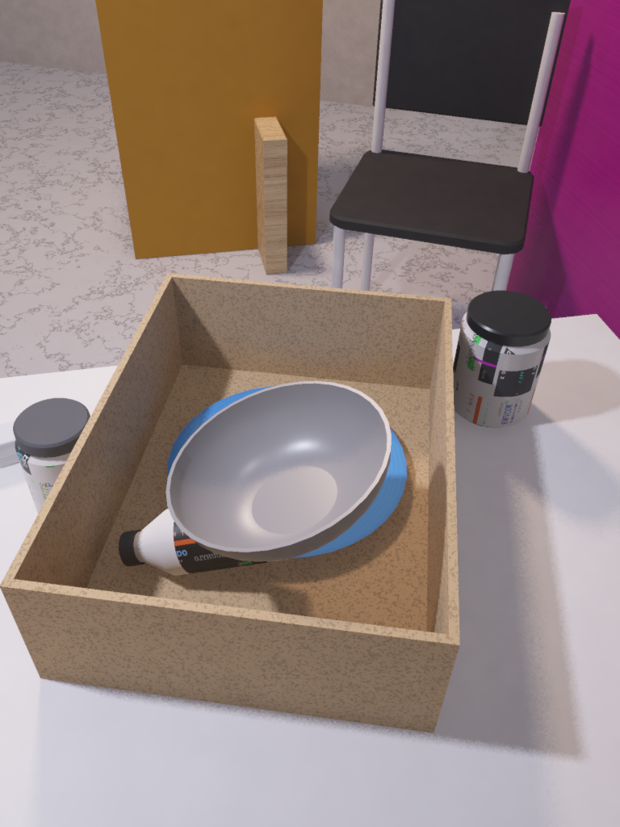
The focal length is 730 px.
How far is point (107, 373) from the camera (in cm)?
83.7
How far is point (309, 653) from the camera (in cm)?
48.3
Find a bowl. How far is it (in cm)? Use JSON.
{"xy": [280, 471], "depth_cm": 59.7}
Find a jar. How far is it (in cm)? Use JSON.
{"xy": [500, 358], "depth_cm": 71.5}
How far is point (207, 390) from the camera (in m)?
0.814
